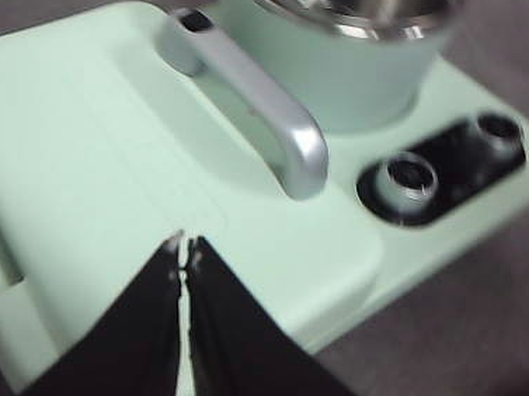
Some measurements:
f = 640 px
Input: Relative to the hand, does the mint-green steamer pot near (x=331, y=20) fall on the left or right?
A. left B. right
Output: B.
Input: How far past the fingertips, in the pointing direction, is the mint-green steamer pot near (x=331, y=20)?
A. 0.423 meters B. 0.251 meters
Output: B.
